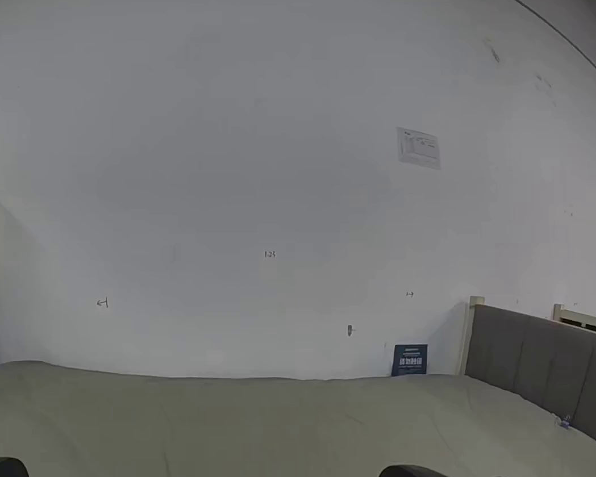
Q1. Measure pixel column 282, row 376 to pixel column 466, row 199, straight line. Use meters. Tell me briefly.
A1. Looks like 1.17 m.

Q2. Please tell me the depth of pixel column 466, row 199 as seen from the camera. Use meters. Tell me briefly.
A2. 1.46 m.

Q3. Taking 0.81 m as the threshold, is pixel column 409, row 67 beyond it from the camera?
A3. Yes.

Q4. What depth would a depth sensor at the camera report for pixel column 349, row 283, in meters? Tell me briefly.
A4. It's roughly 1.27 m from the lens.

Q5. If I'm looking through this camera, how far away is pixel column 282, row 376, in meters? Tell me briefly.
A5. The camera is 1.17 m from pixel column 282, row 376.

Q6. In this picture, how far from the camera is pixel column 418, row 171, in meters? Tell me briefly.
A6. It's about 1.40 m away.

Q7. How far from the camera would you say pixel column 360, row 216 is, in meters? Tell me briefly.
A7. Roughly 1.31 m.

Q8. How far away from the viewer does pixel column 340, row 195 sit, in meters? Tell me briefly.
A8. About 1.30 m.

